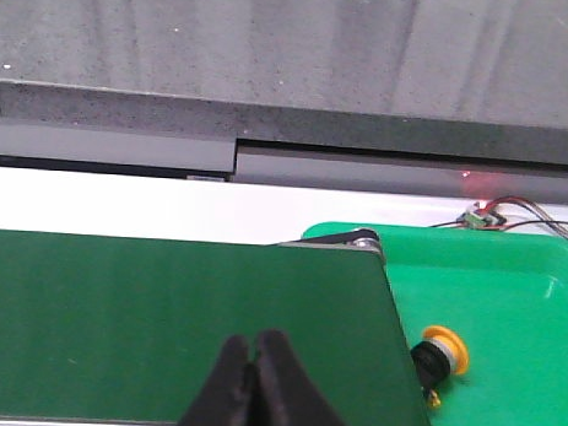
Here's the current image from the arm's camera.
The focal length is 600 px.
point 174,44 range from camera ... 633 millimetres.
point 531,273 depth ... 551 millimetres.
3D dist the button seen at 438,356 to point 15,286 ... 283 millimetres.
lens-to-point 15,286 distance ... 372 millimetres.
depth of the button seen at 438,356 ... 421 millimetres.
